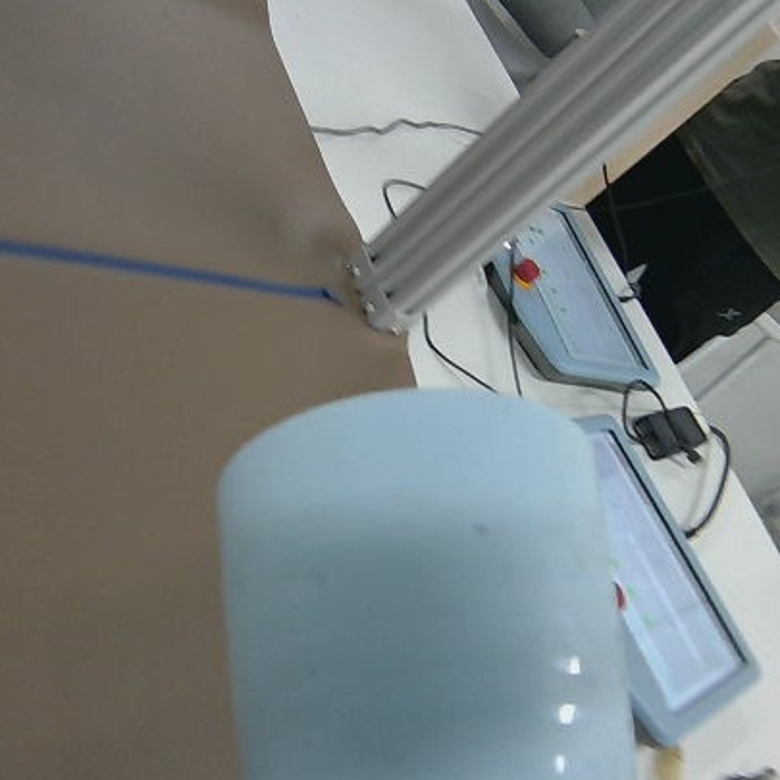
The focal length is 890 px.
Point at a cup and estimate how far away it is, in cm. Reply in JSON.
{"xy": [426, 603], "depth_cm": 13.3}
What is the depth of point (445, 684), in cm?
13.2
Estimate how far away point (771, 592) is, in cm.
93.6
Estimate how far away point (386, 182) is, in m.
0.79
